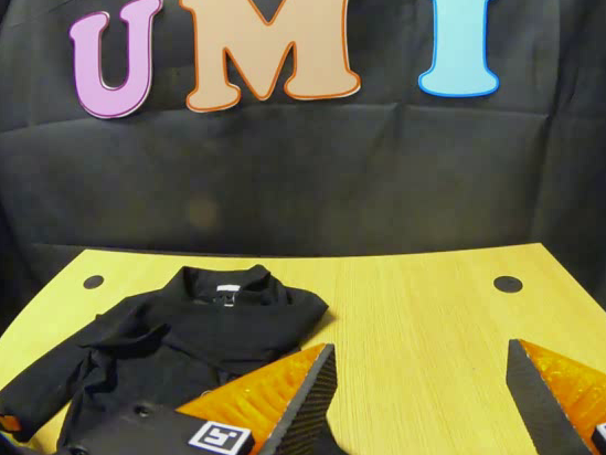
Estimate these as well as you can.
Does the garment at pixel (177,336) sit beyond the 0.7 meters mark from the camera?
no
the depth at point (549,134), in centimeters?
That's 58.1 centimeters.
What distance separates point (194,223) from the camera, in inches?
The depth is 30.1 inches.
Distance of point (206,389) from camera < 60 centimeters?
yes
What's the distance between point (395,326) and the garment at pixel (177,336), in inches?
Around 12.5 inches.
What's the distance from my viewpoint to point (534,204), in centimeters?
The depth is 64.6 centimeters.
